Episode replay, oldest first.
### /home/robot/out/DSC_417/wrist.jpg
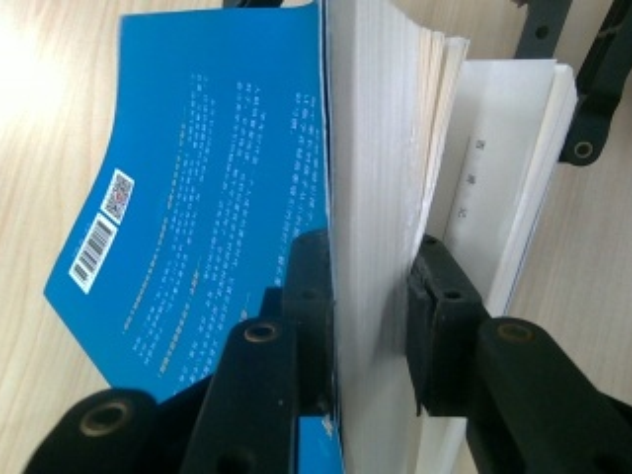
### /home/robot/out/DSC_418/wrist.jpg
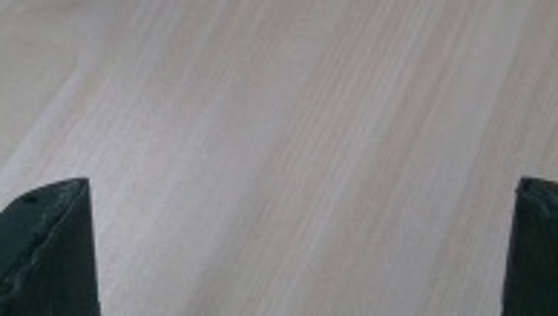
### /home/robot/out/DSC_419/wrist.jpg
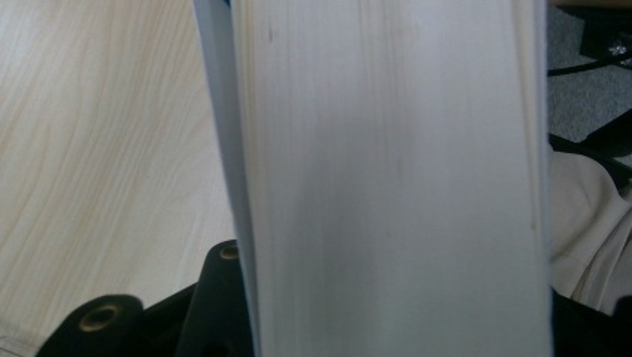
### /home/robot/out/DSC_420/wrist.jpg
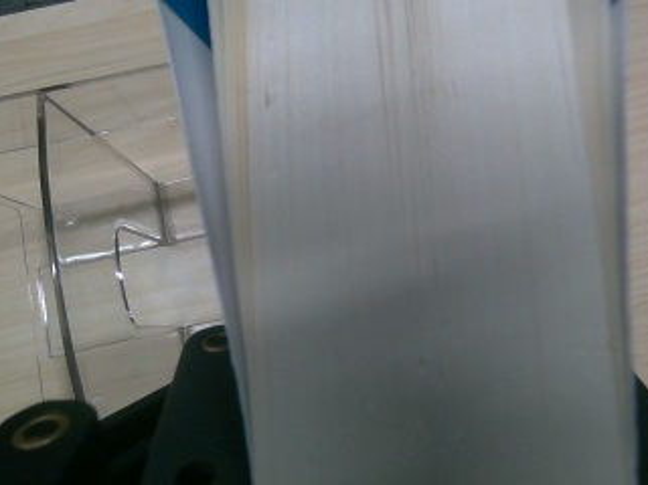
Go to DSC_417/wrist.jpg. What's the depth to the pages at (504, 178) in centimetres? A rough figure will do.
13
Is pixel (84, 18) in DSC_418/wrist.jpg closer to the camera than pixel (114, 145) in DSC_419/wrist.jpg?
yes
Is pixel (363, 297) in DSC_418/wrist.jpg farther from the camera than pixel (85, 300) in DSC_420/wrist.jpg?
no
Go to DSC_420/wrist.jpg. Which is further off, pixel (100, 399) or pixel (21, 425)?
pixel (100, 399)
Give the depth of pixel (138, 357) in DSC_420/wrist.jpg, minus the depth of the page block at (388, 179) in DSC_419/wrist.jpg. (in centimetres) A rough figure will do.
22
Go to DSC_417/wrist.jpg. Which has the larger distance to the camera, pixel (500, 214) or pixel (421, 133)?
pixel (500, 214)
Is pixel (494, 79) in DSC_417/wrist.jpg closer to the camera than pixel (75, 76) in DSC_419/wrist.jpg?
yes
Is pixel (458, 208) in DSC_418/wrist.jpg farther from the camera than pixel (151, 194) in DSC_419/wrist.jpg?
no
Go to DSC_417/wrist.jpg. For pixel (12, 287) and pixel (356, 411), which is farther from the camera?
pixel (12, 287)
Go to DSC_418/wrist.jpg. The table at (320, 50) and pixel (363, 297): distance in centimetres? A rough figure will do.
8
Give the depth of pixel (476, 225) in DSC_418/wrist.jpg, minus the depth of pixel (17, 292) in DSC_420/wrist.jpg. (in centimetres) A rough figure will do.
-9
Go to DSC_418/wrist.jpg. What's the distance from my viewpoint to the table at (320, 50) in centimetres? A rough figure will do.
21
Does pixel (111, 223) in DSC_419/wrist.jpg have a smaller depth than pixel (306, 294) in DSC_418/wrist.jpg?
no
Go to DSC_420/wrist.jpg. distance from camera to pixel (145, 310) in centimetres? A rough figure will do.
28
